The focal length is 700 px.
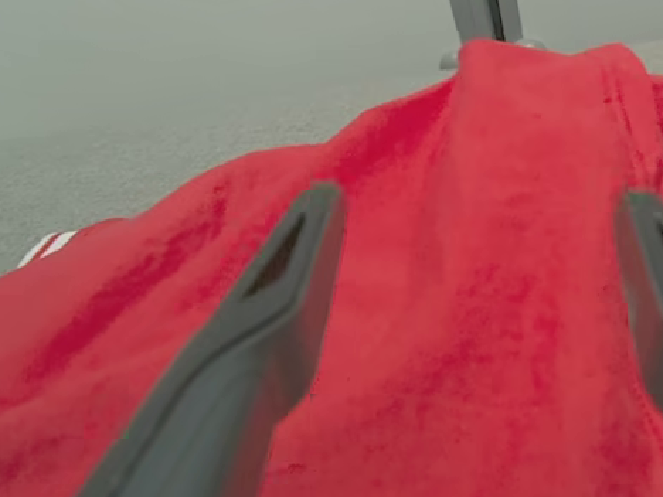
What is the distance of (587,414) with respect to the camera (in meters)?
0.155

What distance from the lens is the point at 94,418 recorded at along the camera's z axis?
0.677 feet

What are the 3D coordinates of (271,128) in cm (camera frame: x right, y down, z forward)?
(-3.1, -6.5, 38.5)

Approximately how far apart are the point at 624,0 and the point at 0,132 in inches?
28.49

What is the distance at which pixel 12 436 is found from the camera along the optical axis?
0.211 metres

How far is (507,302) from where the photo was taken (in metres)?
0.178

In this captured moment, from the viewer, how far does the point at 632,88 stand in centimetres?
22.9

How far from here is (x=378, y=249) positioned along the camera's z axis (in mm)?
228

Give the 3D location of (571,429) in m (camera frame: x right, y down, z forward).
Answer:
(0.054, 0.041, 0.153)

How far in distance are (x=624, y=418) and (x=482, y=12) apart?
56.4cm

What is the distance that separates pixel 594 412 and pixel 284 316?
0.324 ft

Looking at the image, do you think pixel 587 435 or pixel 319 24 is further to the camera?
pixel 319 24

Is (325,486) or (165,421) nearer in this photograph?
(165,421)

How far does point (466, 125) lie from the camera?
0.232 m

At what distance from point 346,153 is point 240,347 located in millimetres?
183

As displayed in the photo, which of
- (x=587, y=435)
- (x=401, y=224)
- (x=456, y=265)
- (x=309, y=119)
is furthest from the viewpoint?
(x=309, y=119)

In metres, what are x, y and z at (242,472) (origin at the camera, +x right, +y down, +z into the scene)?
(-0.008, 0.022, 0.076)

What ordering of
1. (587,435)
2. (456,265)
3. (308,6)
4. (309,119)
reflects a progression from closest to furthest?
(587,435), (456,265), (309,119), (308,6)

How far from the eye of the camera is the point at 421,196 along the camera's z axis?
0.239 m

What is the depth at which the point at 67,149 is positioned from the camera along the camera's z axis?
45.3 cm

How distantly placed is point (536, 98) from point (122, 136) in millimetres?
286

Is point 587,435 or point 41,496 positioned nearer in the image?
point 587,435

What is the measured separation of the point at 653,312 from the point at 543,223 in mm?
114
